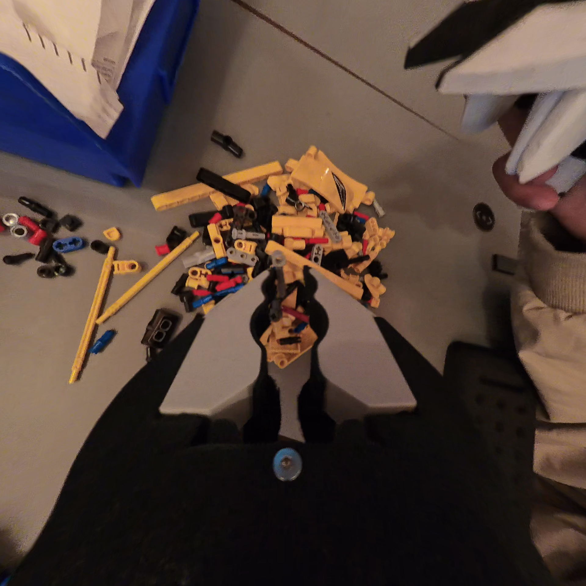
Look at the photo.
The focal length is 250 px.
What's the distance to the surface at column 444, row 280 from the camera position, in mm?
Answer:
approx. 259 mm
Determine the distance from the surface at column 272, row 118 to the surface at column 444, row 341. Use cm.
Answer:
approx. 26.6 cm
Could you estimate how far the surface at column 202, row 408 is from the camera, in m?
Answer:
approx. 0.064 m
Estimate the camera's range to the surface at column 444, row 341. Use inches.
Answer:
approx. 9.9 in
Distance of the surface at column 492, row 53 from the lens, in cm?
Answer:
approx. 7.6 cm
